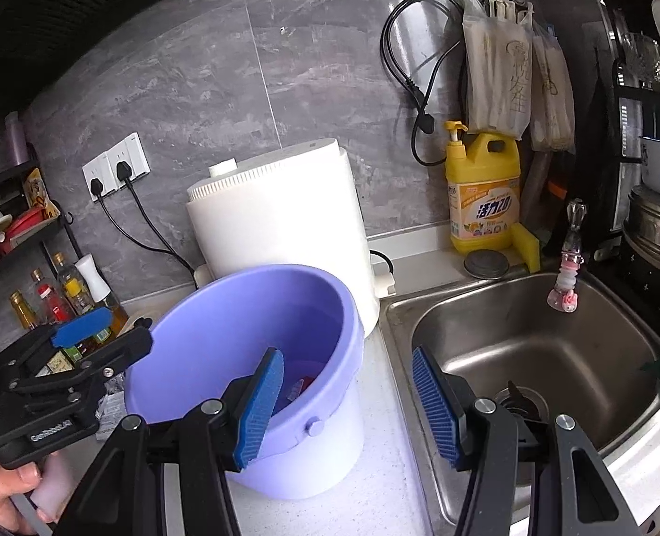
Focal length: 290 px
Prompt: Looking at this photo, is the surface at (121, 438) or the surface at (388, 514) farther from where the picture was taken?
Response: The surface at (388, 514)

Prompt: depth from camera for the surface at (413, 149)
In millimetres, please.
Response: 449 mm

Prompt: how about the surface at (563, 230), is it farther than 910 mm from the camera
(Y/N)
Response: N

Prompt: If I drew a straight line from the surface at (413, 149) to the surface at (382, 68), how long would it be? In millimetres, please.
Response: 154 mm

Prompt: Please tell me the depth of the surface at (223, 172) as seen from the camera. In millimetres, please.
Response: 333 mm

